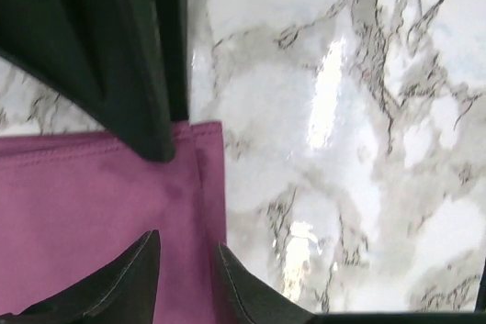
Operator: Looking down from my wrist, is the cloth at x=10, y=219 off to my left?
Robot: Yes
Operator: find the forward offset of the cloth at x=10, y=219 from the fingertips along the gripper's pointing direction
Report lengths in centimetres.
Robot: Roughly 4.0 centimetres ahead of the tips.
